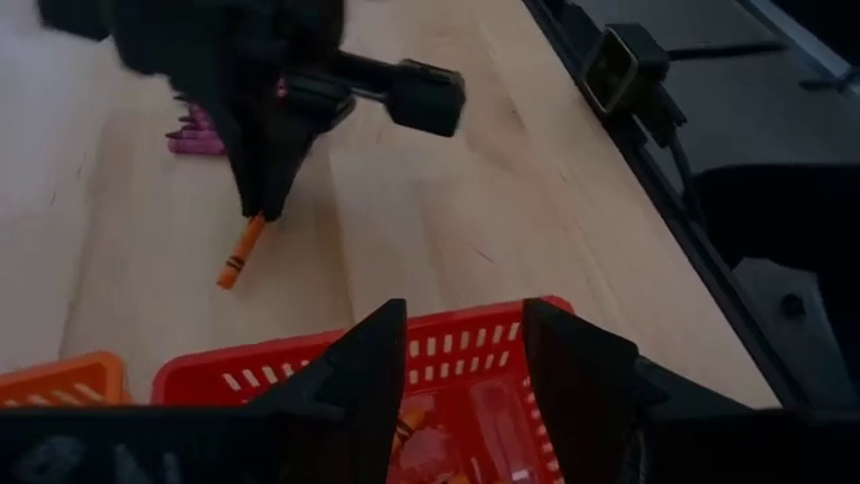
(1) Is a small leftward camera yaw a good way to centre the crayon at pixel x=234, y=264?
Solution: yes
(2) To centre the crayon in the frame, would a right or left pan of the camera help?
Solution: left
